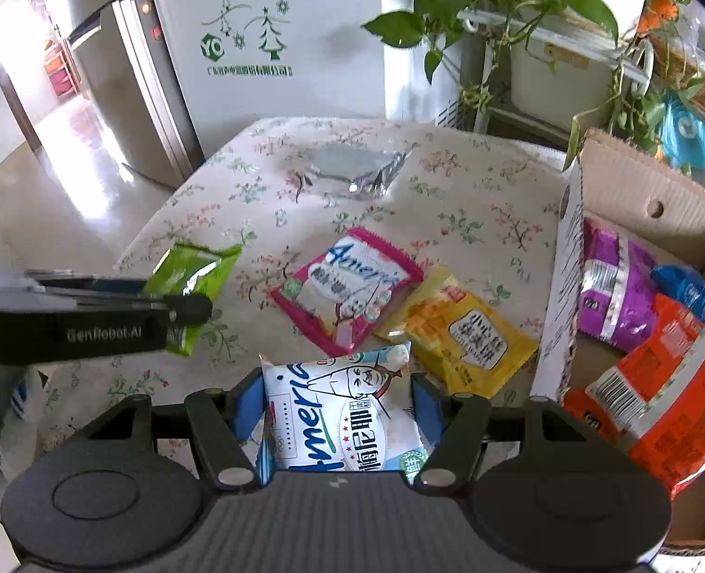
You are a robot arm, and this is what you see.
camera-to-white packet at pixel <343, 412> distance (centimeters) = 12.1
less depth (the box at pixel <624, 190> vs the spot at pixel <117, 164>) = box at pixel <624, 190>
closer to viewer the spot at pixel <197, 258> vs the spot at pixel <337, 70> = spot at pixel <197, 258>
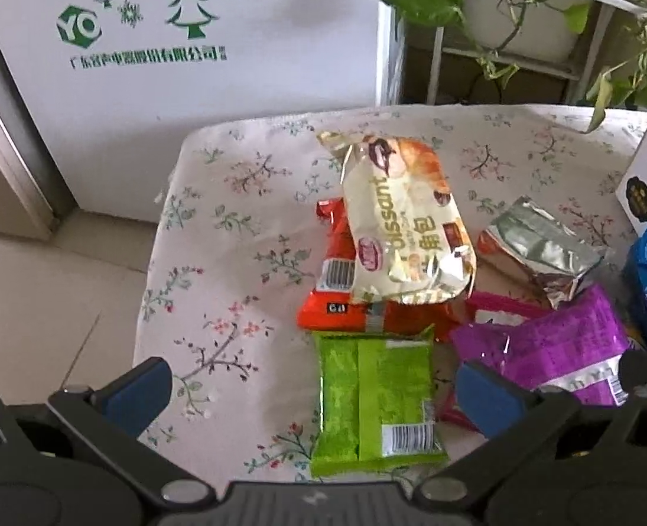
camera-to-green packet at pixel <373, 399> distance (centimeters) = 21.9
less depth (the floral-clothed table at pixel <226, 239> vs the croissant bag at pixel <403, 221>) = croissant bag
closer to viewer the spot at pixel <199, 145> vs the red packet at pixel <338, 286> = red packet at pixel <338, 286>
